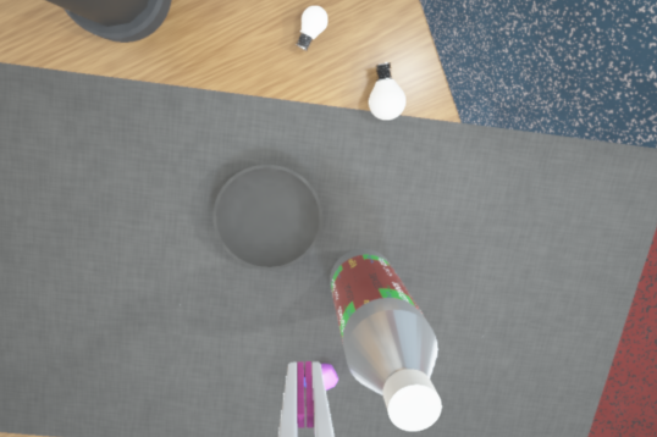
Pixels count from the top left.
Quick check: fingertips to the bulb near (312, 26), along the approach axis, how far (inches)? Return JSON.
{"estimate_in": 8.0}
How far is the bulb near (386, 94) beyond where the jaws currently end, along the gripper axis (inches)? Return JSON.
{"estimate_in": 7.5}
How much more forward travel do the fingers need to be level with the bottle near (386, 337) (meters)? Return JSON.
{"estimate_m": 0.089}
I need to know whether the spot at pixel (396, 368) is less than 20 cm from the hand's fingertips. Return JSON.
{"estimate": true}
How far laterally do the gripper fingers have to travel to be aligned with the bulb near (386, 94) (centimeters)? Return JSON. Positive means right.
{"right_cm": 7.1}
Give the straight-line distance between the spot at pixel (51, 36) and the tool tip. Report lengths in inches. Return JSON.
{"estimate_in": 13.6}
